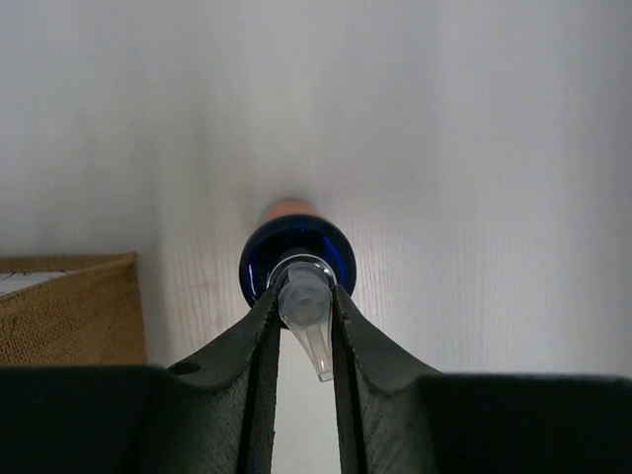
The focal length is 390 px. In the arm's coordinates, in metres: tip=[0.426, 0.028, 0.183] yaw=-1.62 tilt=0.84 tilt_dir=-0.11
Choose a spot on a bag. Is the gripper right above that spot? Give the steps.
Bag: at (71, 311)
Going straight down, the gripper lands at: (306, 292)
Gap right in the picture: about -0.129 m
Gap up in the picture: about -0.022 m
Picture right, in the arm's axes = (cos(yaw), sin(yaw)) = (cos(-1.62), sin(-1.62)) = (-0.049, -0.999)
Picture up, in the arm's axes = (-sin(yaw), cos(yaw)) = (0.999, -0.049)
Move = gap right * picture right + gap up * picture up = -0.129 * (-0.049, -0.999) + (-0.022) * (0.999, -0.049) = (-0.016, 0.130) m
New position = tip + move = (0.426, 0.028) + (-0.016, 0.130) = (0.410, 0.158) m
Distance to move = sqrt((-0.016)^2 + 0.130^2) = 0.131 m
Lined up (within 0.02 m)? 0.131 >= 0.02, so no
